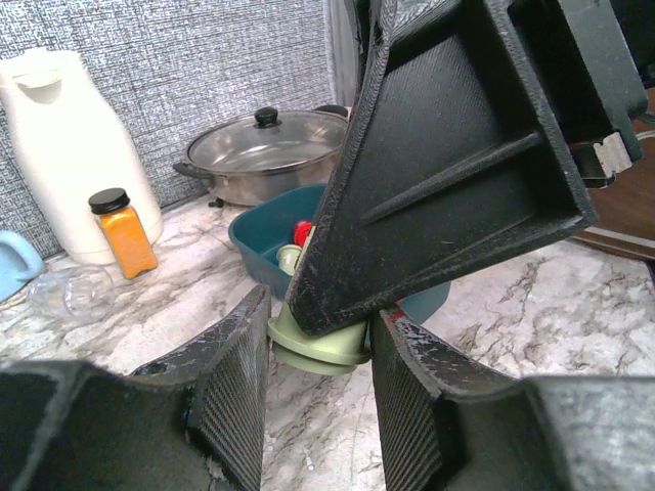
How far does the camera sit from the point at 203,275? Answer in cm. Roughly 49.4 cm.
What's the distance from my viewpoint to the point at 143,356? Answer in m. The camera is 0.393 m from the point at 143,356.
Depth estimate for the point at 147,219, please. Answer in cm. 54.4 cm, roughly.
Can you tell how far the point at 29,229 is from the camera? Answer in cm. Looks like 58.0 cm.
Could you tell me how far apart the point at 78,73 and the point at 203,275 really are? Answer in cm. Around 26.8 cm, point to point.
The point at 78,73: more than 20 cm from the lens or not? Yes.
